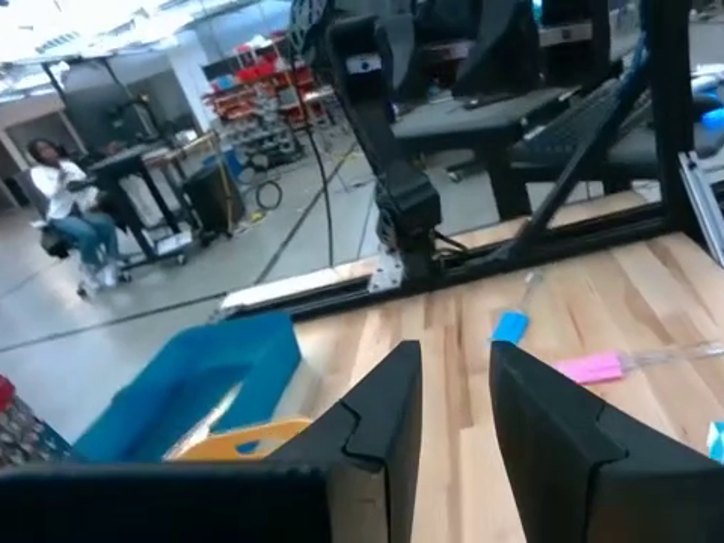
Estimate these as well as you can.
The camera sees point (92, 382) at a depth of 2.84 metres.
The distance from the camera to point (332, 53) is 0.36 metres.
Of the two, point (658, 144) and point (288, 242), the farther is point (288, 242).
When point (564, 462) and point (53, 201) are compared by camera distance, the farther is point (53, 201).
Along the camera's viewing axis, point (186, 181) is 4.44 metres out.
